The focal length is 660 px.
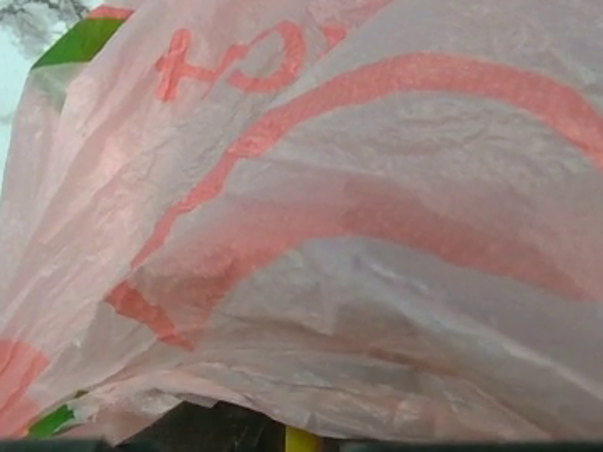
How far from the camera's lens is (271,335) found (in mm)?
107

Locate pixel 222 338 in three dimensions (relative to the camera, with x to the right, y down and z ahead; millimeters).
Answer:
(-13, 19, 110)

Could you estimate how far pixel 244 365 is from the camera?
0.105 meters

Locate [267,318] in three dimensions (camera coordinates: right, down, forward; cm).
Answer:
(-0.5, 1.5, 10.6)

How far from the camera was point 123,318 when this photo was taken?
11.7cm

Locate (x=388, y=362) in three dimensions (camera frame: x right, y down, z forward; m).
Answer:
(0.014, 0.021, 0.101)

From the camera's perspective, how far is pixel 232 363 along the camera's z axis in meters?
0.106

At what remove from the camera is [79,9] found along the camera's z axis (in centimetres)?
31.0

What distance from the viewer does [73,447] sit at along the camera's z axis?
3.4cm

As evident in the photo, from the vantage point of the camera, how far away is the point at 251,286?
0.107 m

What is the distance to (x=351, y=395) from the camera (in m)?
0.094

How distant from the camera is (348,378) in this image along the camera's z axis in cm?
9.9
